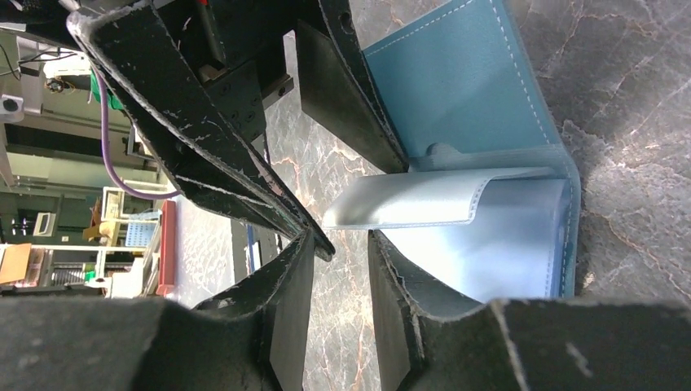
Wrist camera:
depth from camera for the point at [53, 372] Answer: Roughly 30 mm.
distance camera the point at [96, 266] Answer: Roughly 3199 mm.
Distance of the point at [47, 188] from the lens? Answer: Roughly 4549 mm.
Would you say the point at [179, 199] or the point at [451, 38] is farther from the camera? Answer: The point at [179, 199].
Give me the range from the camera to the point at [377, 95]. Answer: Roughly 167 mm.
In this picture, how far from the camera is the point at [34, 128]? Answer: Roughly 4592 mm.
